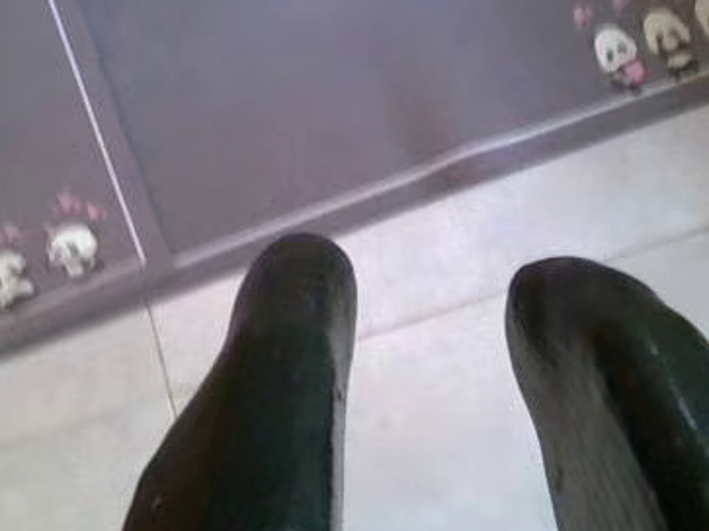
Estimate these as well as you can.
estimated depth of point (674, 159):
70.0 centimetres
depth at point (75, 508):
67.7 centimetres
point (141, 282) camera distance:
71.2 centimetres
point (657, 139) depth value:
70.4 centimetres
point (602, 202) range from camera:
69.7 centimetres
